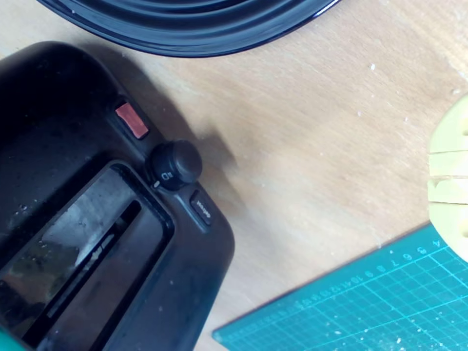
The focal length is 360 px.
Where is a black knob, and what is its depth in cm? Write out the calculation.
Location: (177, 160)
Endpoints: (154, 174), (199, 154)
Size in the image = √((199 - 154)² + (174 - 154)²) = 49 px
Real size ≈ 3.8 cm
Distance = focal length × real size / size in the image = 360 × 3.8 / 49 = 27.9 cm
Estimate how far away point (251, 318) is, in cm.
46.8
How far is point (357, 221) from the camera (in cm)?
31.7
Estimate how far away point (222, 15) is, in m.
0.233
